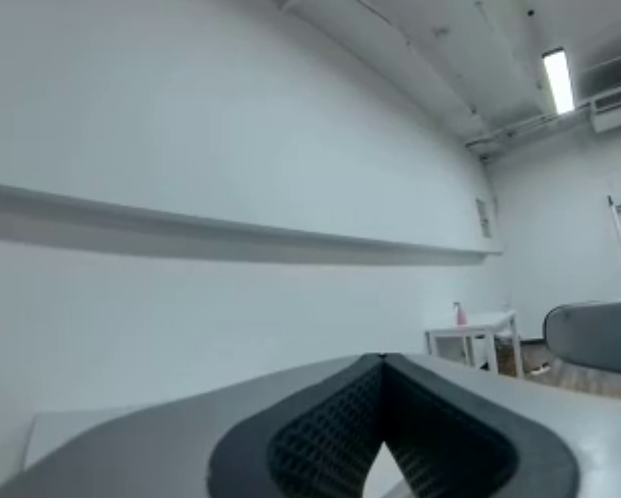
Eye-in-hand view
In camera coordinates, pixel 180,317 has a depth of 1.3 m.
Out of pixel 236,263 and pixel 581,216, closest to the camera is pixel 236,263.
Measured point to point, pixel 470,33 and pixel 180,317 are 3.1 m apart.
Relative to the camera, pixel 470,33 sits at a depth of 2.1 m.
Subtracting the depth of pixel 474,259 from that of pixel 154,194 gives -2.3 m.
